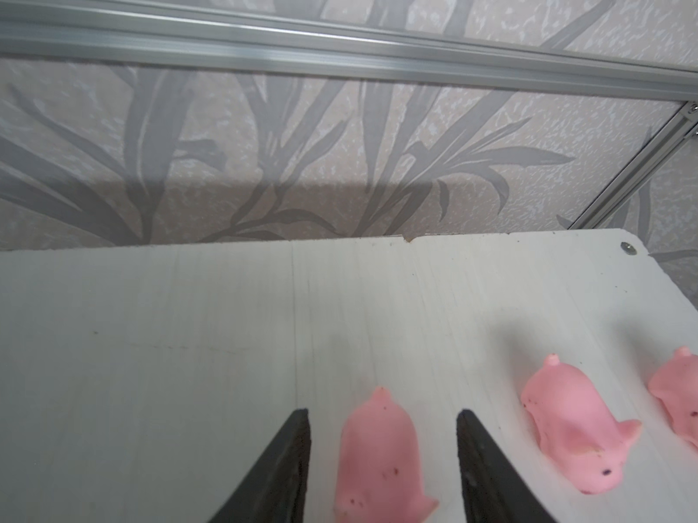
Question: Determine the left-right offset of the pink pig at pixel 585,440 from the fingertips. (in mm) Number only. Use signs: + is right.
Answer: 78

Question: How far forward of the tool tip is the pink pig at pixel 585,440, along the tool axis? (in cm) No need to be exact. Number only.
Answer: 1

